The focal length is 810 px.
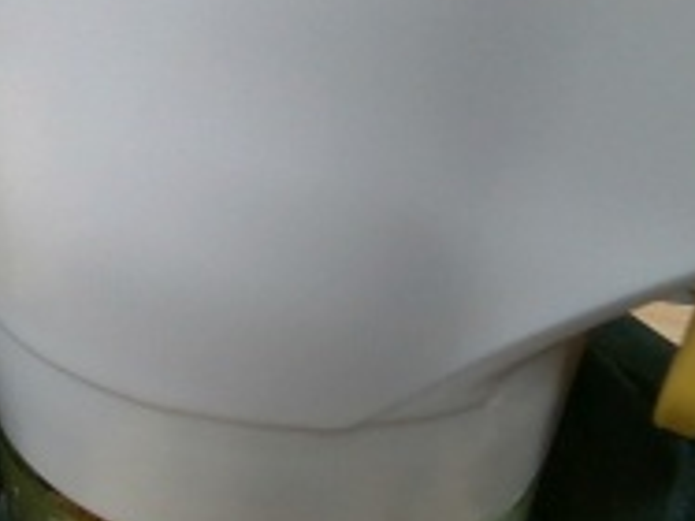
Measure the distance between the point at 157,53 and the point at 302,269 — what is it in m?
0.01

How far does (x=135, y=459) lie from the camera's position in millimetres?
57

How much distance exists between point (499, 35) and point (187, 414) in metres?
0.03

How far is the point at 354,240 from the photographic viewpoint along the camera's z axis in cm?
4.7

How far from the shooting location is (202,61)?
0.04m

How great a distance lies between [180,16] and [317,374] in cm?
2.4

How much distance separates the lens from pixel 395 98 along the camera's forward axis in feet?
0.14

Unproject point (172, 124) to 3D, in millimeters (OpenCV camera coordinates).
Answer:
(-10, -7, 43)

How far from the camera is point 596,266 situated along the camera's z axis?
5.3 cm

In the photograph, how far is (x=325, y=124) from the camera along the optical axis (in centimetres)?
4.3

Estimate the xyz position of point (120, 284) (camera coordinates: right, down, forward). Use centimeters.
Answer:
(-1.4, 0.2, 4.9)

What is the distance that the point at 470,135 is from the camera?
4.5 cm

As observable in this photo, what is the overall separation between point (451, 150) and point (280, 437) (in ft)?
0.07

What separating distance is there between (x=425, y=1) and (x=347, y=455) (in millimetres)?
31

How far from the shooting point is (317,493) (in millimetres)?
58

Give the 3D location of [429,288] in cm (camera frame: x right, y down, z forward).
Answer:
(0.5, 0.2, 5.1)

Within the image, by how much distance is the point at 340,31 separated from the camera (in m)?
0.04
